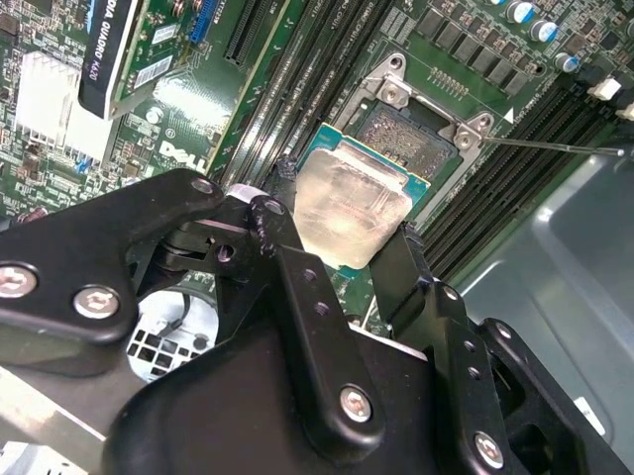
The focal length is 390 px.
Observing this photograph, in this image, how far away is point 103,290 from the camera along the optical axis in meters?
0.062

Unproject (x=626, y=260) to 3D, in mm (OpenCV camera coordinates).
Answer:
(140, 11, 175)

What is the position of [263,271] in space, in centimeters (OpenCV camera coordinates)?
(-1.2, 0.9, 9.4)

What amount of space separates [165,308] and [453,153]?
9.01 inches

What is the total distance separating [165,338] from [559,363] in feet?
0.859

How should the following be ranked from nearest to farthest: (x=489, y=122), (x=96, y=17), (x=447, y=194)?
(x=96, y=17)
(x=489, y=122)
(x=447, y=194)

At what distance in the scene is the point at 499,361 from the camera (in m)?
0.103

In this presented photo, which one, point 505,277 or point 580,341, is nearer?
point 580,341

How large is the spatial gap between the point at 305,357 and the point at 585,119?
20.5cm

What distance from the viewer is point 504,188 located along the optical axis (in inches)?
8.66

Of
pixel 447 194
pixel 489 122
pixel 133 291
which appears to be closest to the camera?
pixel 133 291

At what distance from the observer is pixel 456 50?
7.09 inches

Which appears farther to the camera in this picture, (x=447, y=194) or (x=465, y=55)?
(x=447, y=194)

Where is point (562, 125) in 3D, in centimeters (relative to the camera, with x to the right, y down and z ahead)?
(12.7, -5.7, 20.0)

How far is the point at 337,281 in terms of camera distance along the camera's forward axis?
0.860ft

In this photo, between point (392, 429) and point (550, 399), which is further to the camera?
point (550, 399)

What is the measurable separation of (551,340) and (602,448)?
0.116 meters

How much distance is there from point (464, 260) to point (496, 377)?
0.154 m

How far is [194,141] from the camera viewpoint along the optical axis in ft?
0.688

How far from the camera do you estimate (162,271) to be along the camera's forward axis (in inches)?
3.81

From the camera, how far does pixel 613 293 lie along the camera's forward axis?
0.173 meters

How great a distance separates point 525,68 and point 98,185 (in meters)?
0.234

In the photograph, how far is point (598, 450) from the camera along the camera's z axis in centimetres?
8.3
